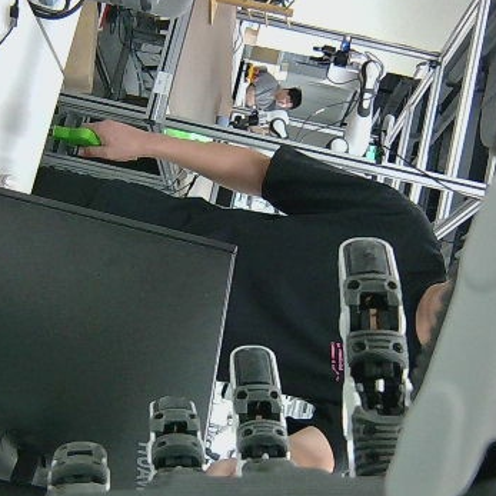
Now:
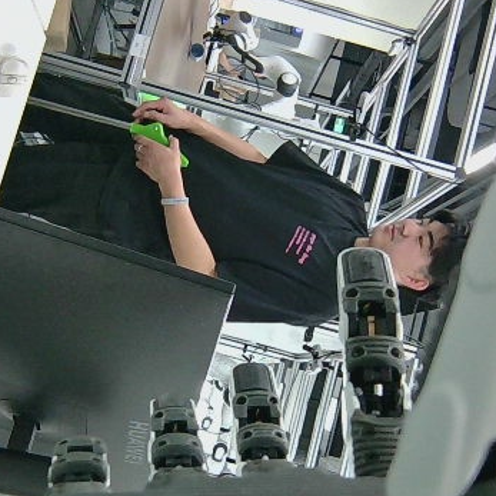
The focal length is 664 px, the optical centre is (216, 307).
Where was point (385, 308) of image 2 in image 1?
moved
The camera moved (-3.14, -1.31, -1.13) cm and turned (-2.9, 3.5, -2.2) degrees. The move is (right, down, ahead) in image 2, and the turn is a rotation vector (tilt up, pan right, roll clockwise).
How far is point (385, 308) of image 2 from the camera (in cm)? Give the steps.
In image 1: it moved, so can't triangulate
Estimated depth ≈ 20.1 cm
